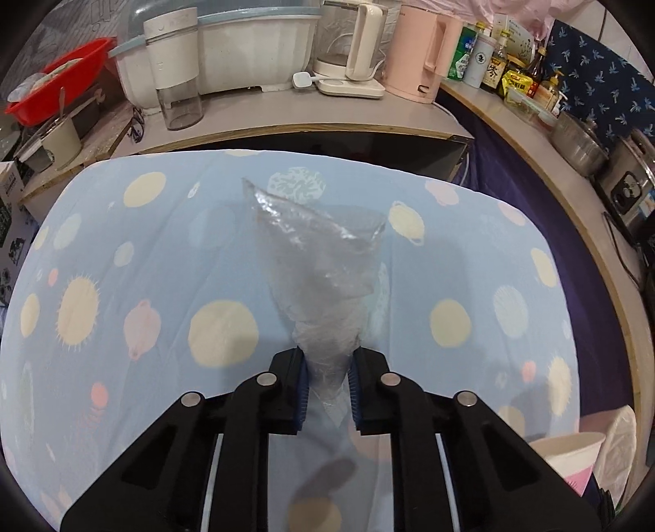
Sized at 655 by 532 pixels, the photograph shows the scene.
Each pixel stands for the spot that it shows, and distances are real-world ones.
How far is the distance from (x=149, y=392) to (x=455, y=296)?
225mm

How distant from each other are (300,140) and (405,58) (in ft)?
1.061

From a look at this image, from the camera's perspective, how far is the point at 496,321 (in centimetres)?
16.7

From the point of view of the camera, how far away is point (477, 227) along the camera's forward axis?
0.713ft

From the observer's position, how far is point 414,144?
0.455 metres

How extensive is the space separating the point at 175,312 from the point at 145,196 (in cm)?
13.3

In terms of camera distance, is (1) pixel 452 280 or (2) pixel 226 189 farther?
(2) pixel 226 189

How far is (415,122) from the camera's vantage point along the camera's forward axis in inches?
15.72

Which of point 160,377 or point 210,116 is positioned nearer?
point 160,377

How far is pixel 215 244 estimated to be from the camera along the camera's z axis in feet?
0.573

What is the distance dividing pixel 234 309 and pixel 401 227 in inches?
5.54

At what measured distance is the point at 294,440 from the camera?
0.385 feet

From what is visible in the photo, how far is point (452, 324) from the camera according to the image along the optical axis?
0.162 metres

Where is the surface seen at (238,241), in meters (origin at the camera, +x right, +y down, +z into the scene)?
(-0.066, -0.018, 0.178)

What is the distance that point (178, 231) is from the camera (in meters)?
0.177

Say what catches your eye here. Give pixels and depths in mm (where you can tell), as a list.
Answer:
- blue spotted tablecloth (123, 287): 146 mm
- counter (287, 123): 336 mm
- red basin (55, 82)
- crumpled clear plastic bag (317, 262)
- pink kettle (414, 61): 384 mm

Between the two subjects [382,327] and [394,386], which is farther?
[382,327]

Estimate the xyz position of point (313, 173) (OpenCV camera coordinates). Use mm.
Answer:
(-13, -84, 220)
